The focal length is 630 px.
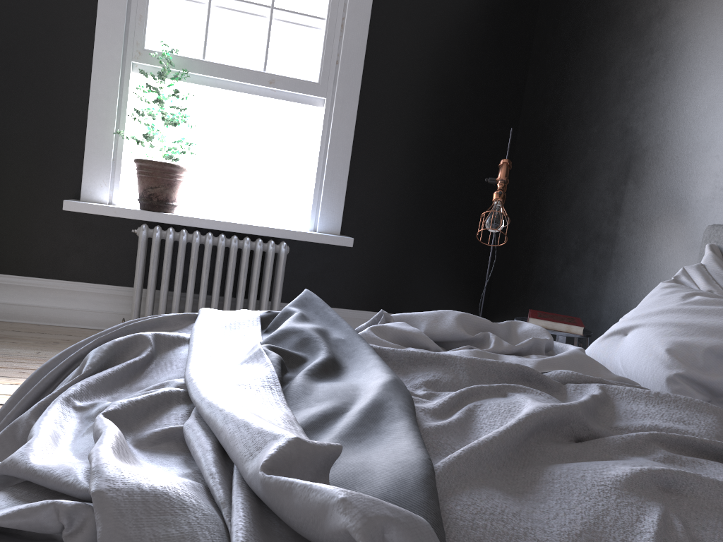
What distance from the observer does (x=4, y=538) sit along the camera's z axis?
0.84 meters

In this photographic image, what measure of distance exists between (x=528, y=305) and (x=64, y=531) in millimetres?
4214

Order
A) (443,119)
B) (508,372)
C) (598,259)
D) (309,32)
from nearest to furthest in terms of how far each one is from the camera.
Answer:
(508,372)
(598,259)
(309,32)
(443,119)

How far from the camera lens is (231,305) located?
4770 millimetres

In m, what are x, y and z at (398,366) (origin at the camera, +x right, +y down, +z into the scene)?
(0.11, 0.25, 1.89)

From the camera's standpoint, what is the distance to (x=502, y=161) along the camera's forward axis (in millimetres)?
3796

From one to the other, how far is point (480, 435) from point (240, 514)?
0.72 meters

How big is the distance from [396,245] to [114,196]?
7.01 ft

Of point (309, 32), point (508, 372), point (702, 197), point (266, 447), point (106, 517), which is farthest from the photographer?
point (309, 32)

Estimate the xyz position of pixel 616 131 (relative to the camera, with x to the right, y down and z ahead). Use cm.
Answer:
(159, -95, 390)

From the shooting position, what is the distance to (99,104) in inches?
167

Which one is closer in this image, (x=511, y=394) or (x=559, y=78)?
(x=511, y=394)

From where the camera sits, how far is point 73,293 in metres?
4.48

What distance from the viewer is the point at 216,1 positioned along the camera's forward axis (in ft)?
14.3

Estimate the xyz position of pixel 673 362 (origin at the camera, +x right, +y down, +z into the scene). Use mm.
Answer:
(1100, 278, 2204)

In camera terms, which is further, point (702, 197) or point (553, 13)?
point (553, 13)

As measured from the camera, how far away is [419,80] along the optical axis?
192 inches

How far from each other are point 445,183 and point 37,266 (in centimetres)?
311

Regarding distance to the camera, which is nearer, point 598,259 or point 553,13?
point 598,259

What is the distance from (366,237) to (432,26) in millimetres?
1708

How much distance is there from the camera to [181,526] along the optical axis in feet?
2.70

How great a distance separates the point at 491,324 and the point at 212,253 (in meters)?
2.95

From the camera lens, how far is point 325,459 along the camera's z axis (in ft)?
3.13
